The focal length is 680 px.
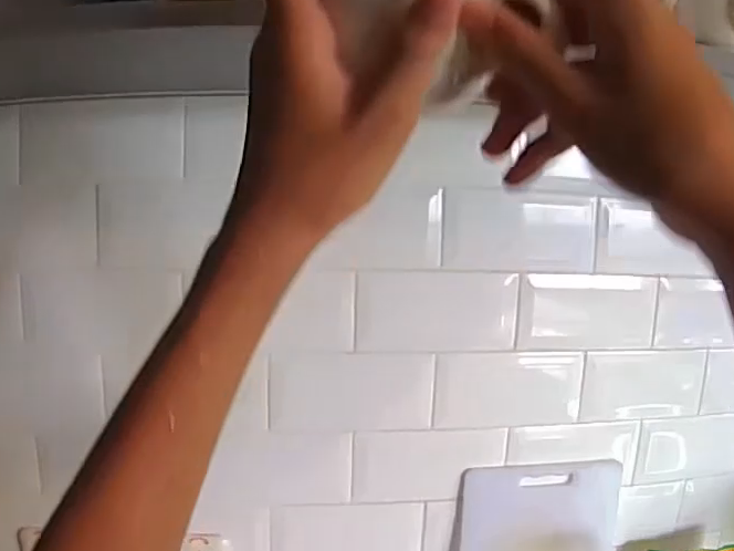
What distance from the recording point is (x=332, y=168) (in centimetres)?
25.1

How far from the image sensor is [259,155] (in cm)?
26.1

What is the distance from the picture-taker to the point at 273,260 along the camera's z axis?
0.26 meters

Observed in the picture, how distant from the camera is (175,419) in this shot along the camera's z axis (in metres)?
0.24

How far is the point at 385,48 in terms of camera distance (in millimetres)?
236

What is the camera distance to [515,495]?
0.85 m
